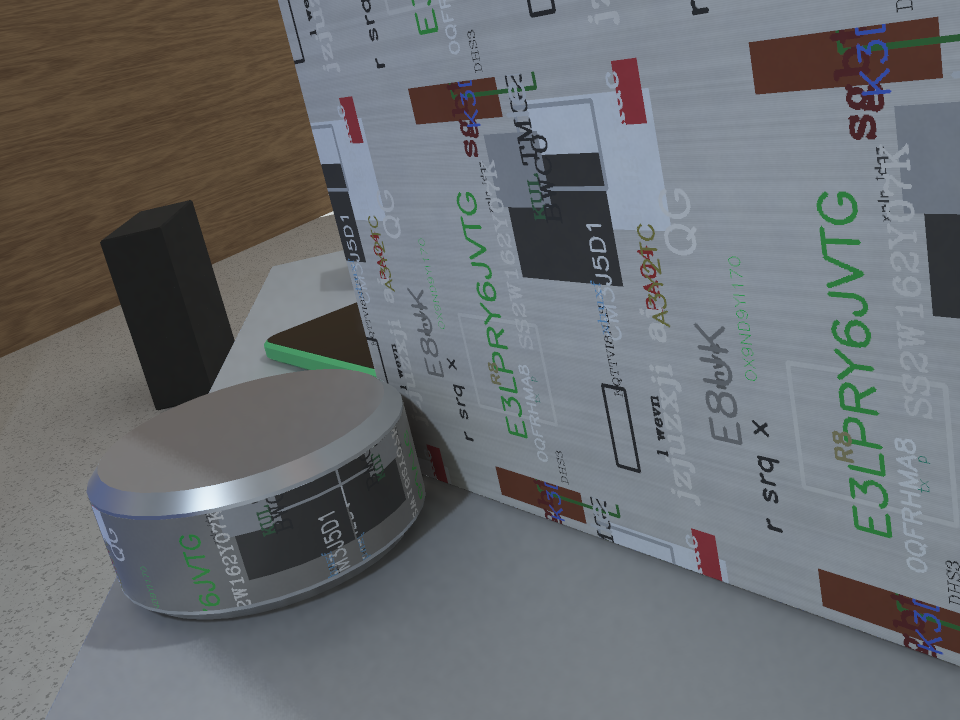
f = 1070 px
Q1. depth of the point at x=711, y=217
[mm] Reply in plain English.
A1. Somewhere near 194 millimetres.

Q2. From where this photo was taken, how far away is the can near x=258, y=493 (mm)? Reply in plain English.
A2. Its depth is about 248 millimetres.

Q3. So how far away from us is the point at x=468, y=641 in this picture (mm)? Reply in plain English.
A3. About 229 millimetres from the camera.

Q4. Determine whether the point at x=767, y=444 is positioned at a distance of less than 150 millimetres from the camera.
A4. No.

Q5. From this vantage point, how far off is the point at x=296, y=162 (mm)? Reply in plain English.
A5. 4791 millimetres.

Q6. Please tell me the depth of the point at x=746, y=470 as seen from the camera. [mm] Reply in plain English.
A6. It's roughly 211 millimetres from the lens.

